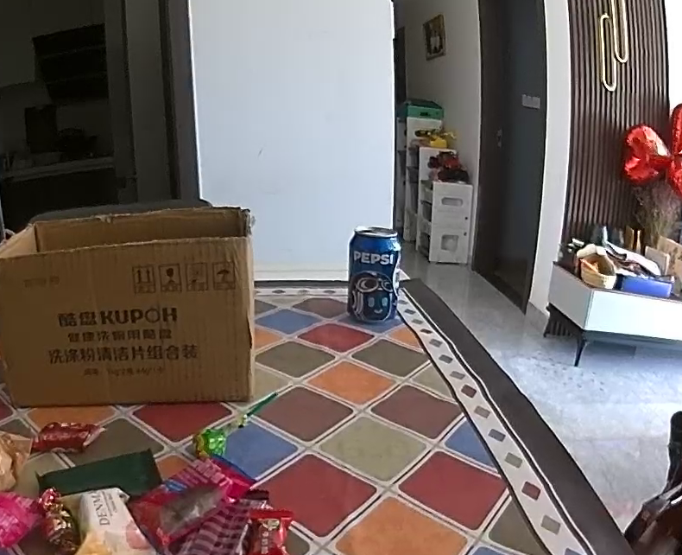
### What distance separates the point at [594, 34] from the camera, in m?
2.277 m

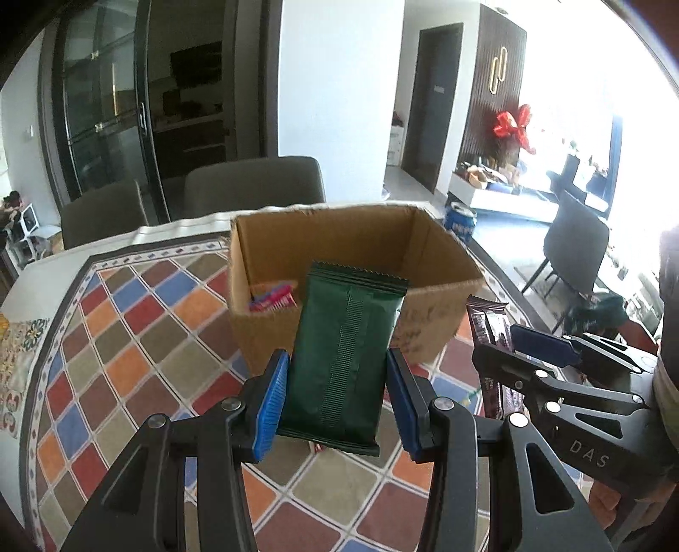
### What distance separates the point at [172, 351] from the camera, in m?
0.302 m

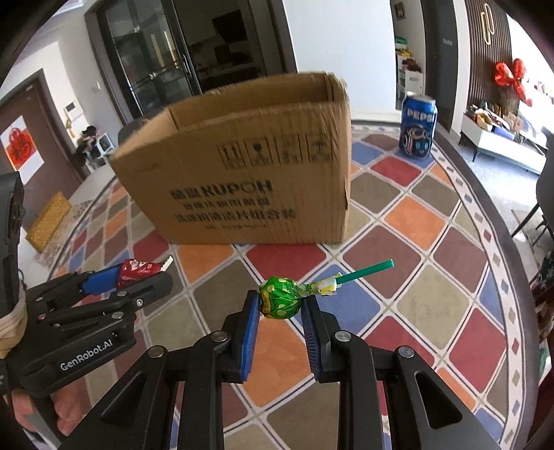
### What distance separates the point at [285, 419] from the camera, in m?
0.126 m

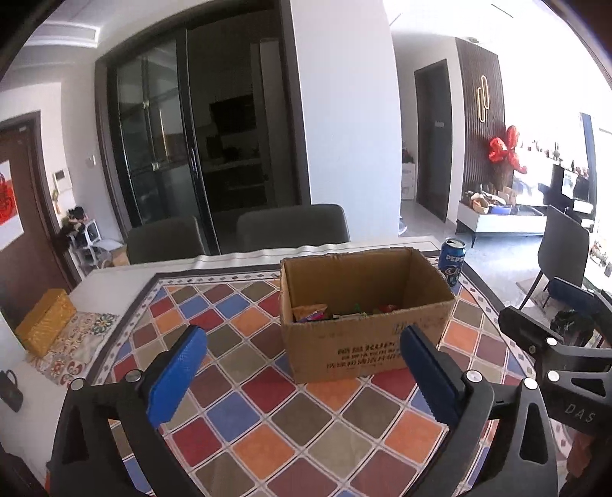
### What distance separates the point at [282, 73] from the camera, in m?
1.102 m

